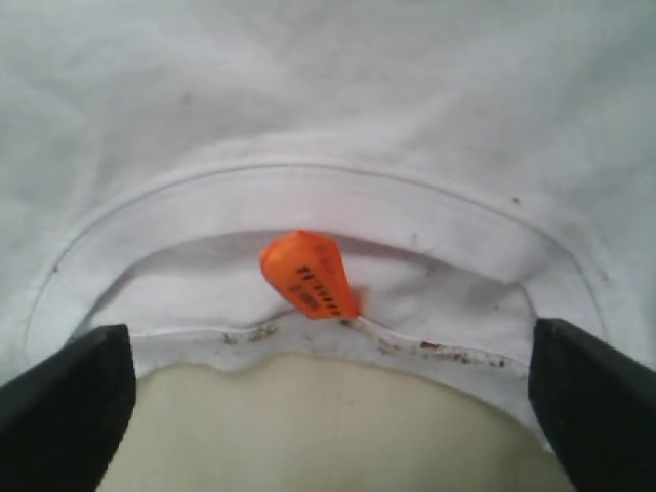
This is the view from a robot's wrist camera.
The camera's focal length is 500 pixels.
Question: The white T-shirt at (328, 101): still ahead of the fingertips after they advance 9 centimeters in the direction they face?
1: No
2: Yes
Answer: 1

Question: If we only count the gripper's forward direction, how far is the orange neck tag at (309, 275) from the fingertips in centimetres?
Answer: 1.6 centimeters.

Question: Is the robot's tool lined up with the orange neck tag at (309, 275), allowing 3.1 centimeters of error?
1: Yes
2: No
Answer: 1

Question: how much left or right till im lined up with the white T-shirt at (328, 101)
(in centimetres)
Answer: 0.1 centimeters left.

